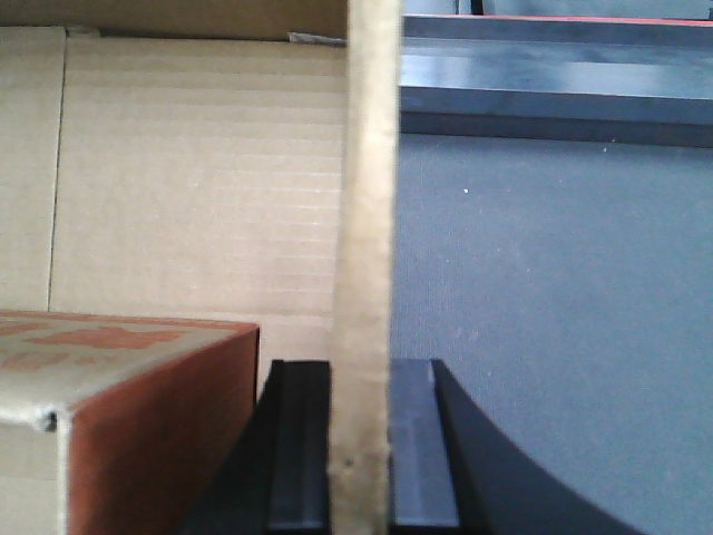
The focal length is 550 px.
pixel (568, 198) minus the corrugated panel at (188, 167) depth: 431 mm
pixel (387, 514) depth from viewpoint: 74 mm
farther object (pixel (390, 154) | pixel (527, 270)): pixel (527, 270)
pixel (527, 270) ↔ the corrugated panel at (188, 167) distance: 448 mm
distance from camera to pixel (36, 417): 99 mm
pixel (580, 146) camera depth: 764 mm
depth to pixel (593, 55): 883 mm
direct distance pixel (593, 55)–pixel (36, 417): 956 mm
